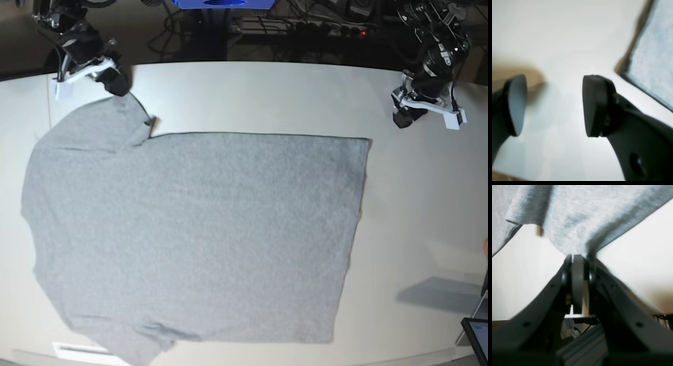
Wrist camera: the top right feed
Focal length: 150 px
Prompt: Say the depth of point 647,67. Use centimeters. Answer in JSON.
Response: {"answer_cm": 20.8}

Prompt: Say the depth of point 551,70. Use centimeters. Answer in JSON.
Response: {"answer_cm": 14.9}

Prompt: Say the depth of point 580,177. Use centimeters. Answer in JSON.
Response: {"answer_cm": 15.6}

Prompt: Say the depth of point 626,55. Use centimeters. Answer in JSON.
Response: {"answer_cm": 19.4}

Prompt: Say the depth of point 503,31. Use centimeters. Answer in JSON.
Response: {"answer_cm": 13.0}

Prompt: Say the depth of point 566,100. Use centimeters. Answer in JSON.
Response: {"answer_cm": 15.4}

